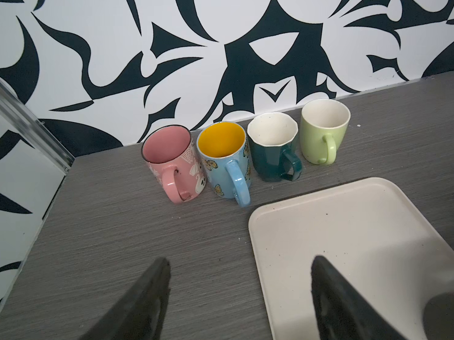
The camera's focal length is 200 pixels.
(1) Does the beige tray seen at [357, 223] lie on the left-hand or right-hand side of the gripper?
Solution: right
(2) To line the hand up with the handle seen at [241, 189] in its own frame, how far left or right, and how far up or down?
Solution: 0.9 centimetres to the right, then 9.8 centimetres down
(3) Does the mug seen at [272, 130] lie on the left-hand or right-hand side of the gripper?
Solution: right
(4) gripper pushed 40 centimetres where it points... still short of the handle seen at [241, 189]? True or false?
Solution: false
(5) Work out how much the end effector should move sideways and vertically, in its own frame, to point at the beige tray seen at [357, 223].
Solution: 19.9 centimetres to the right, then 16.1 centimetres down
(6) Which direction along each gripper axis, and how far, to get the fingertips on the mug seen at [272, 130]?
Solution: 6.9 centimetres to the right, then 5.1 centimetres down, then 30.1 centimetres forward
